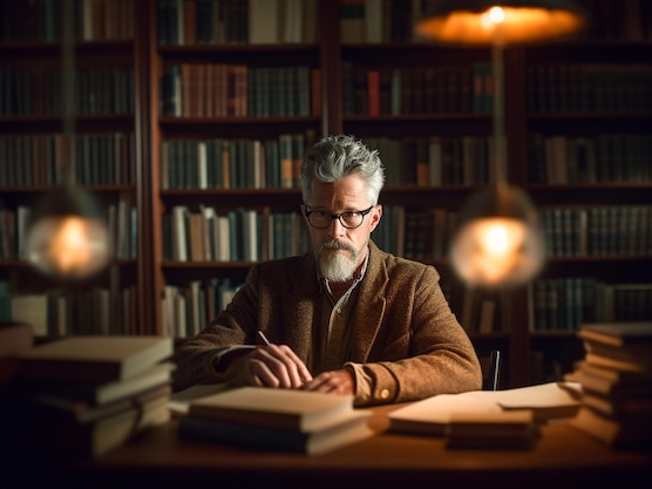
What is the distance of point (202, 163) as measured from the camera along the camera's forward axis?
3670 mm

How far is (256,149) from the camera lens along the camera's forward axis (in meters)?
3.66

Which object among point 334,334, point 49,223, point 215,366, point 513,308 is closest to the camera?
point 49,223

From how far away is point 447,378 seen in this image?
5.76ft

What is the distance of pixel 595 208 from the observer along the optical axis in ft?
11.9

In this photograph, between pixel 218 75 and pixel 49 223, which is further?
pixel 218 75

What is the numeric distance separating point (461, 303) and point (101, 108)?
194cm

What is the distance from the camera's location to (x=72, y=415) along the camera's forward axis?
116 cm

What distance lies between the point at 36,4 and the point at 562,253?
9.07ft

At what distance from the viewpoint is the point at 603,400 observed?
4.07ft

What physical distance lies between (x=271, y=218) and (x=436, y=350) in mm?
1902

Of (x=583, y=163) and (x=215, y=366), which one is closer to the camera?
(x=215, y=366)

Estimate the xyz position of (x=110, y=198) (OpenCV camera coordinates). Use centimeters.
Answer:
(-108, -23, 392)

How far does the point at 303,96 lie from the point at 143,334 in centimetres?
134

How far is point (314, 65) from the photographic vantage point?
3855 mm

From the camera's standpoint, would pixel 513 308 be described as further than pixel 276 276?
Yes

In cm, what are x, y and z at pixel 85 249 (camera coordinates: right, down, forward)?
(-38, 1, 122)

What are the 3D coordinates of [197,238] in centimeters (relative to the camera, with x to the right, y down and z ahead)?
(-61, -3, 370)

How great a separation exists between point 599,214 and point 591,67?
0.75m

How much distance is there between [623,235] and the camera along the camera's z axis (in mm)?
3589

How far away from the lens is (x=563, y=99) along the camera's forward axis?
3.59m

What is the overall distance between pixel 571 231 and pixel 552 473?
105 inches

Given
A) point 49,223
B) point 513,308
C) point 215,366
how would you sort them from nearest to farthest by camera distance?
point 49,223, point 215,366, point 513,308
